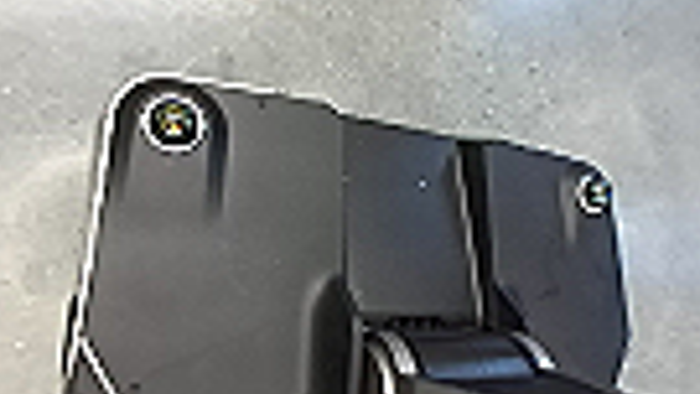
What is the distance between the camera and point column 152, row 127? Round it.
17in.
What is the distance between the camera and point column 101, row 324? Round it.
15in.
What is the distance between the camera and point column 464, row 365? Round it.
16in.
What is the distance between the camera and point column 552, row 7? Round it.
43in.
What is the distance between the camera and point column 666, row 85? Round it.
48in.
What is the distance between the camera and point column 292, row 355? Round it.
17in.
